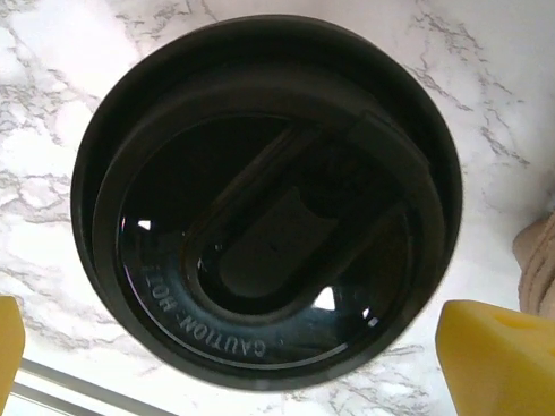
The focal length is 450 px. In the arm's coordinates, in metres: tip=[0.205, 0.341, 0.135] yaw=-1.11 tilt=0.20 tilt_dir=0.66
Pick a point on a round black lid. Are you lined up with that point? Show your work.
Round black lid: at (266, 187)
Where the gripper would land: (231, 299)
Offset right in the image ≈ 0.007 m
Offset up in the image ≈ 0.027 m
Image right, in the arm's axes = (cos(yaw), sin(yaw)) = (cos(-1.11), sin(-1.11)) = (0.445, -0.896)
Image up, in the arm's axes = (-sin(yaw), cos(yaw)) = (0.896, 0.445)
Move = offset right × image right + offset up × image up = 0.007 × (0.445, -0.896) + 0.027 × (0.896, 0.445) = (0.027, 0.006) m
Target = tip + move = (0.205, 0.341) + (0.027, 0.006) = (0.232, 0.347) m
Length of the move = √(0.027² + 0.006²) = 0.028 m
Lined up (within 0.02 m)? 0.028 ≥ 0.02, so no
